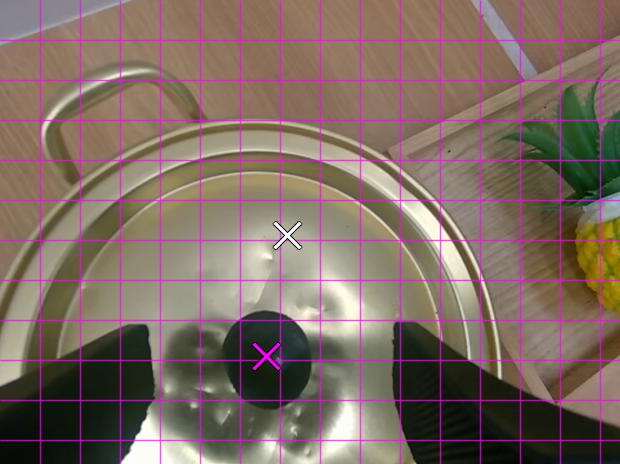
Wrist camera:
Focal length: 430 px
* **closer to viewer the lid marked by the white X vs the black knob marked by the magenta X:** black knob
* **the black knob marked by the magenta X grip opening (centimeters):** 2.5
